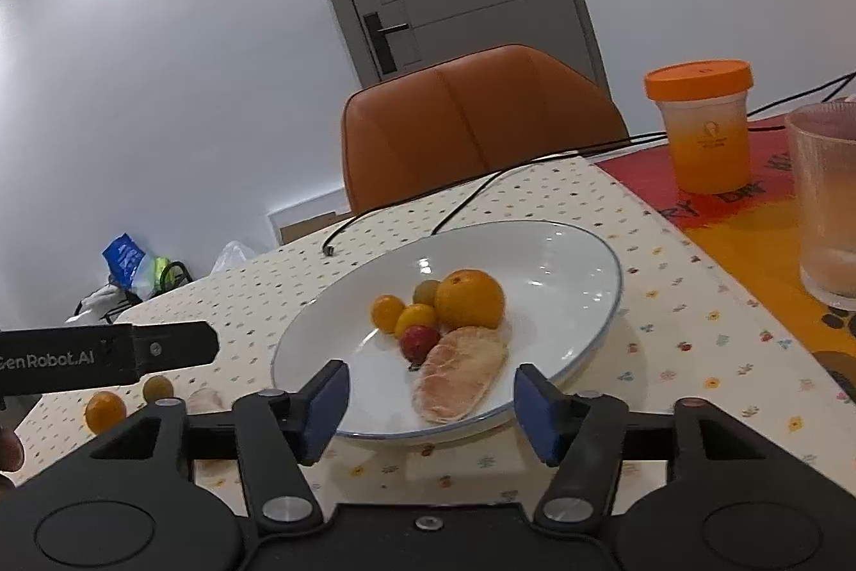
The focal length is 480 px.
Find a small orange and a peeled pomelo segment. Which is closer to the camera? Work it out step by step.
Small orange: pixel (470, 298), depth ~ 27.5 cm
Peeled pomelo segment: pixel (463, 364), depth ~ 23.9 cm
Depths: 23.9 < 27.5
Closer to the camera: peeled pomelo segment
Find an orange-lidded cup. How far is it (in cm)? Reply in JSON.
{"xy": [702, 99], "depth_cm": 32.3}
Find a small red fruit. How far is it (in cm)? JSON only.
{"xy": [417, 341], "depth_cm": 26.7}
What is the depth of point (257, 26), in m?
1.555
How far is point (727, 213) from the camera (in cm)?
32.8
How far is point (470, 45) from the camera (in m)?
1.606
